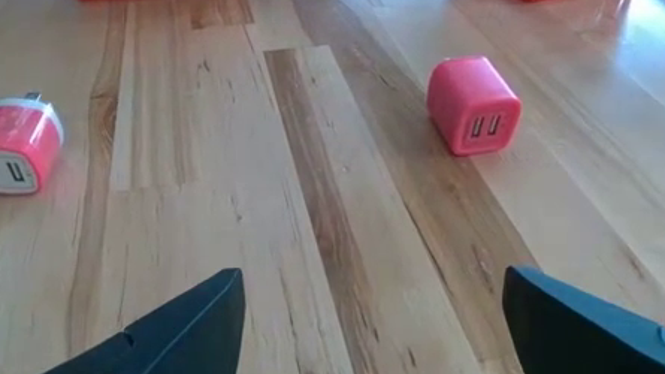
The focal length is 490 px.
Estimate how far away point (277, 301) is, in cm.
18.7
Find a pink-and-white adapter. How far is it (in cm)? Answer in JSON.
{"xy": [9, 147], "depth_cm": 20.3}
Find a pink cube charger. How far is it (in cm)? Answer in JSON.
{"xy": [475, 103], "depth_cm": 22.6}
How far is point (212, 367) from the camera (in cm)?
8.4
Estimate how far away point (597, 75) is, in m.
0.307
